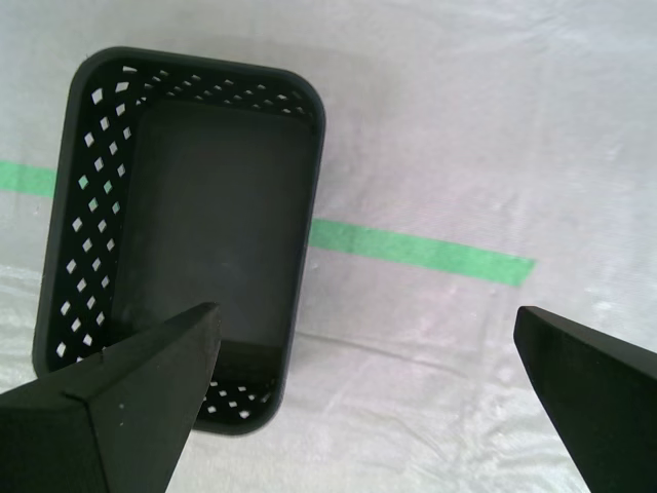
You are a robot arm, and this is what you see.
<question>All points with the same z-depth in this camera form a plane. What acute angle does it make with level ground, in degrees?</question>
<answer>3 deg</answer>
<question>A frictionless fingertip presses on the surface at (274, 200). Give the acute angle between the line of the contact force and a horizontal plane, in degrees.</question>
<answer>89 deg</answer>
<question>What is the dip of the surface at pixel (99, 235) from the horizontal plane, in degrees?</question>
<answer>87 deg</answer>
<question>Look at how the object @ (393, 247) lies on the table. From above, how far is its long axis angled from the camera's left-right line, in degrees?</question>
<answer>11 deg</answer>
